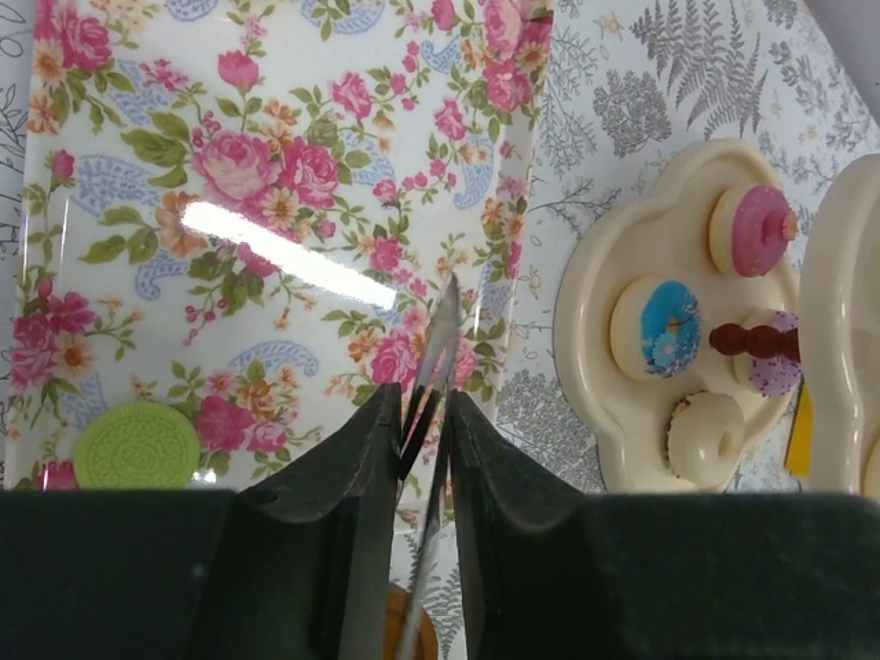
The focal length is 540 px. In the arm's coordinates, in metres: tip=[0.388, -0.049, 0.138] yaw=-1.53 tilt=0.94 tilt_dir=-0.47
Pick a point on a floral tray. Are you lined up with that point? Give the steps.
Floral tray: at (261, 178)
Where the gripper would land if lowered straight down: (289, 354)
Gap right in the image: about -0.012 m
Gap up in the image: about 0.076 m
Image right, in the arm's axes = (cos(yaw), sin(yaw)) = (cos(-1.53), sin(-1.53)) = (0.041, -0.999)
Image up, in the arm's axes = (-sin(yaw), cos(yaw)) = (0.999, 0.041)
Move = gap right * image right + gap up * image up = -0.012 * (0.041, -0.999) + 0.076 * (0.999, 0.041) = (0.075, 0.015) m
Goal = tip + move = (0.388, -0.049) + (0.075, 0.015) = (0.463, -0.034) m
Length of the move = sqrt(0.075^2 + 0.015^2) = 0.076 m
Lined up (within 0.02 m)? 0.076 >= 0.02, so no
